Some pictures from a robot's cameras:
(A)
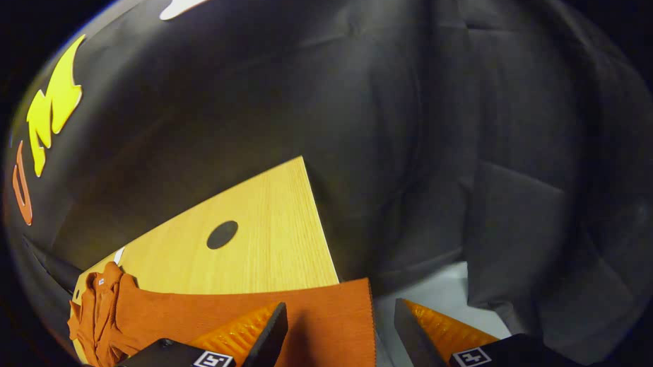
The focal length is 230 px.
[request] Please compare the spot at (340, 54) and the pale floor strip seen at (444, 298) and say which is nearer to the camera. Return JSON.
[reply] {"result": "spot at (340, 54)"}
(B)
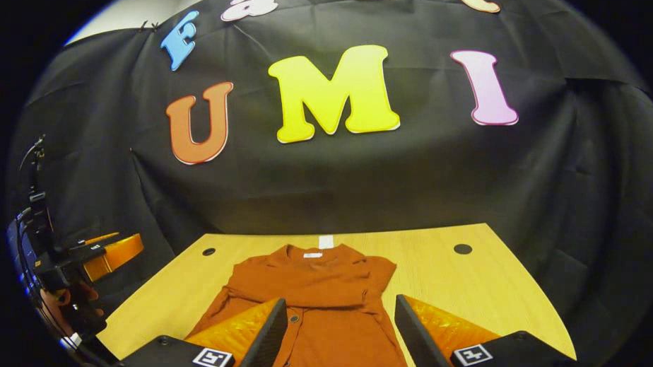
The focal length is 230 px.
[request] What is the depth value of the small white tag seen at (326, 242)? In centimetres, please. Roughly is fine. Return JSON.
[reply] {"result_cm": 70}
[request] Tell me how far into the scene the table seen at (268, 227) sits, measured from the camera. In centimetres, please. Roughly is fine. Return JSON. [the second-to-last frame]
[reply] {"result_cm": 27}
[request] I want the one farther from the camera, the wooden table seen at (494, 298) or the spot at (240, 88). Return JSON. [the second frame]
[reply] {"result": "spot at (240, 88)"}
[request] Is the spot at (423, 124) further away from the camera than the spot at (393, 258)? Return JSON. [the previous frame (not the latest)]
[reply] {"result": false}
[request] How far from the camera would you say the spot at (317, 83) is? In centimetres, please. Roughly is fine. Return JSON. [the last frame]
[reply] {"result_cm": 63}
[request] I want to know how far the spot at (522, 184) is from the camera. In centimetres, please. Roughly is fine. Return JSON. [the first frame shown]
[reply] {"result_cm": 37}
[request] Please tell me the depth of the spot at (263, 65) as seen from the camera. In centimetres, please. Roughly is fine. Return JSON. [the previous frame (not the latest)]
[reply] {"result_cm": 33}
